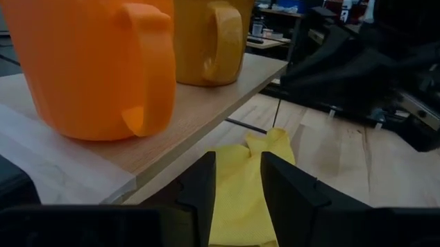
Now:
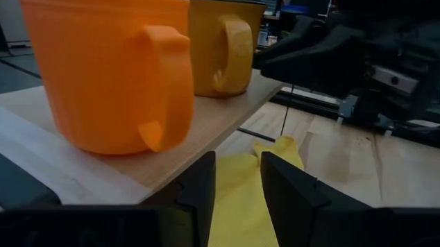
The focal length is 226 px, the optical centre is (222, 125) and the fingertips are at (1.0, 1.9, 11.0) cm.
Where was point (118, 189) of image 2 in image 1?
[102, 175]
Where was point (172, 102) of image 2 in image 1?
[153, 84]
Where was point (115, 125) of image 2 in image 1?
[97, 110]
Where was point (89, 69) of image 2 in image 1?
[68, 51]
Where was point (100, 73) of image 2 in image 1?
[80, 55]
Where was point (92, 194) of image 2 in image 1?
[74, 180]
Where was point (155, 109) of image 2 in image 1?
[138, 94]
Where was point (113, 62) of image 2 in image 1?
[93, 44]
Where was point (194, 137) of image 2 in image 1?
[181, 125]
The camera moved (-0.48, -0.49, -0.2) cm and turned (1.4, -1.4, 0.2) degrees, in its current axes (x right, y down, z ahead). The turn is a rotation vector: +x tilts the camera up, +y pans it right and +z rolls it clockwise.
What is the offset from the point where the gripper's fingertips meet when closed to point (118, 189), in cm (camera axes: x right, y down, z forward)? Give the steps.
Match in image 1: (102, 175)
Lens distortion: small, but there's too little parallax to triangulate reliably
Estimated depth ≈ 11.8 cm
Right of the camera = (x - centre x) * depth / focal length = (118 - 222) * 11.8 / 226 = -5.4 cm
Down from the camera = (y - centre y) * depth / focal length = (189 - 125) * 11.8 / 226 = 3.3 cm
From the fingertips = (right, down, depth) - fingertips = (-5.4, 3.3, 11.8) - (1.0, 1.9, 11.0) = (-6.4, 1.4, 0.8) cm
Between the fingers? no
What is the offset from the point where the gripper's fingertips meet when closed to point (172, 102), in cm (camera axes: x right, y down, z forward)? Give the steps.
Match in image 1: (153, 84)
Lens distortion: small
Without the rotation = (153, 84) rotated by (-1.4, 1.4, -0.2) degrees = (159, 90)
Parallax in x = 159 - 172 = -13 px
Pixels from centre = 159 - 222 = -63 px
Depth = (focal length * move right - pixels from centre * move ahead) / parallax = (226 * (-0.48) - (-63) * (-0.2)) / (-13) = (-108.48 - 12.6) / (-13) = -121.08 / (-13) = 9.3 cm
Right of the camera = (x - centre x) * depth / focal length = (172 - 222) * 9.3 / 226 = -2.1 cm
Down from the camera = (y - centre y) * depth / focal length = (102 - 125) * 9.3 / 226 = -0.9 cm
From the fingertips = (right, down, depth) - fingertips = (-2.1, -0.9, 9.3) - (1.0, 1.9, 11.0) = (-3.1, -2.8, -1.7) cm
Between the fingers? no
